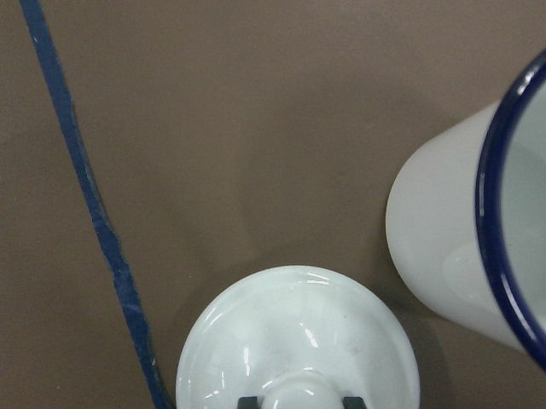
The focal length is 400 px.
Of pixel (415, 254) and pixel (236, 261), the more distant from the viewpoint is pixel (236, 261).
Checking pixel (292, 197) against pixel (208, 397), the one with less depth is pixel (208, 397).
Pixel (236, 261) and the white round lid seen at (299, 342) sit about 0.049 metres from each other.
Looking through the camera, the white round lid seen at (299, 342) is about 0.173 metres away.
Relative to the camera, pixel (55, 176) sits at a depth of 0.196 metres.
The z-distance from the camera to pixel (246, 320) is 0.177 metres.
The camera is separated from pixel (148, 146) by 0.199 metres.
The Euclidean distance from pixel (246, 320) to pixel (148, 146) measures 0.098 metres.
